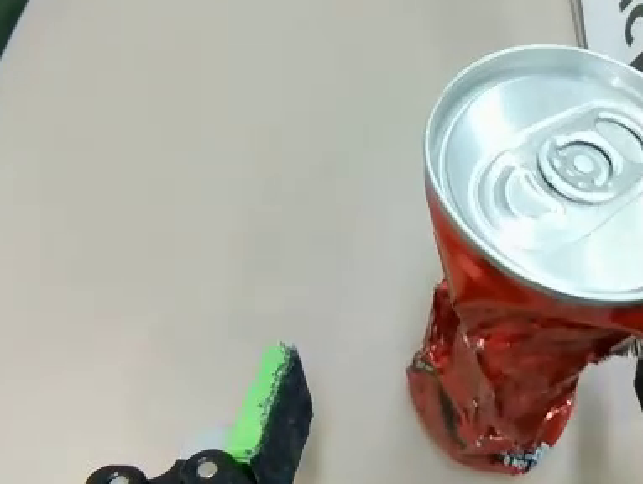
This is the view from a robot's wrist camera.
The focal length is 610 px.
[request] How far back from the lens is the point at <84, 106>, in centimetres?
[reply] 26.5
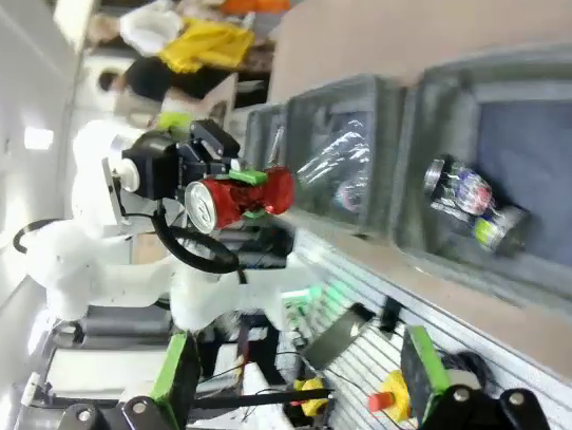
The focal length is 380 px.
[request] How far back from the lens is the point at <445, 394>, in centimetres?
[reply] 9.9
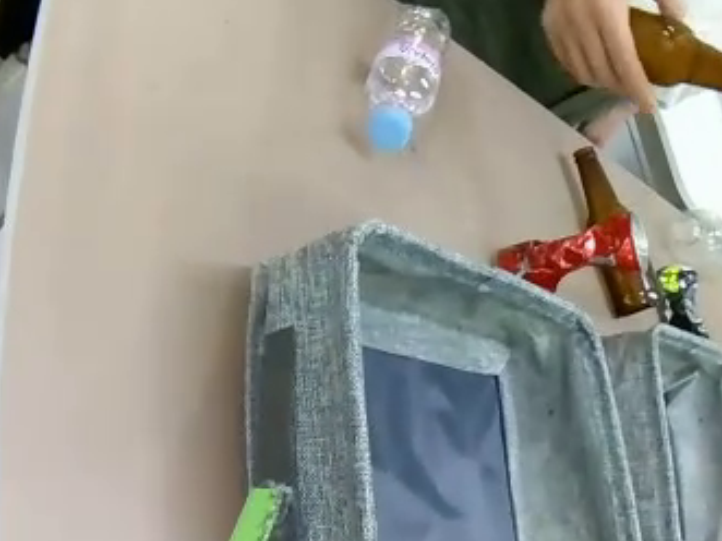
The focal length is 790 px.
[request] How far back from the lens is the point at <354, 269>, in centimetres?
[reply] 37.7
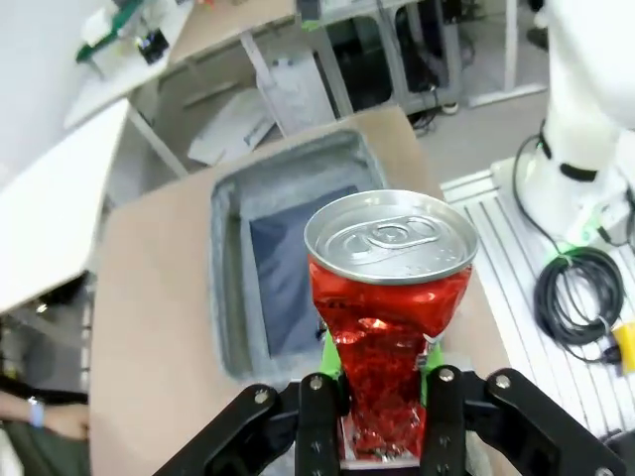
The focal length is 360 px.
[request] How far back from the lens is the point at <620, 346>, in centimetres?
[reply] 35.9
